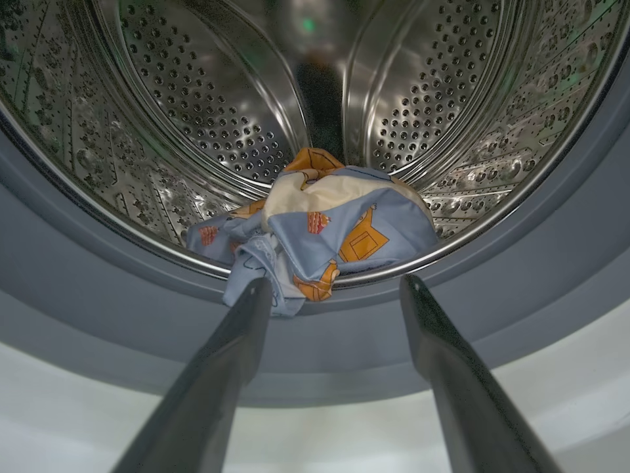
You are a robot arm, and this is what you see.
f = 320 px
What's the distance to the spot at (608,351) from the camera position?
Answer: ~14.0 cm
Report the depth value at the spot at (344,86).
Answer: ~40.0 cm
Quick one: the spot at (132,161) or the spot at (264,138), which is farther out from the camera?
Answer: the spot at (264,138)
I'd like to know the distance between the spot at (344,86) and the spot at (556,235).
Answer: ~32.4 cm
